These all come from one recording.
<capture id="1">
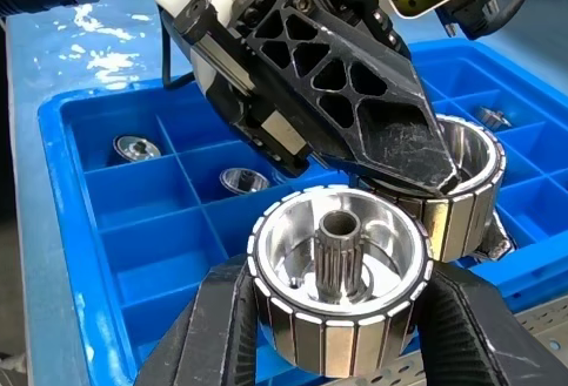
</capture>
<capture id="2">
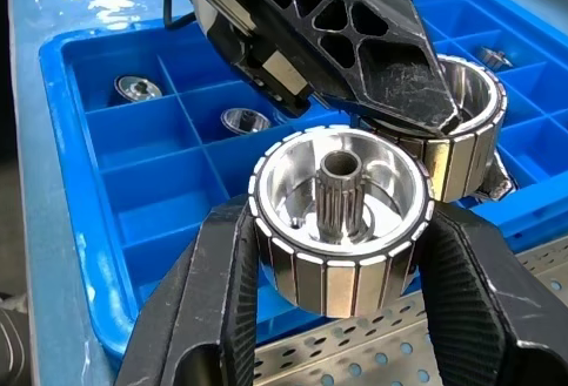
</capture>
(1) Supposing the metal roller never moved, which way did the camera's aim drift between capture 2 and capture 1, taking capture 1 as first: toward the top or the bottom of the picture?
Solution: The bottom.
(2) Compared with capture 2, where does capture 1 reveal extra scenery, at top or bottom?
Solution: Top.
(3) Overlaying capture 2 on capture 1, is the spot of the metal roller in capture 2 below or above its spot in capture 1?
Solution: Above.
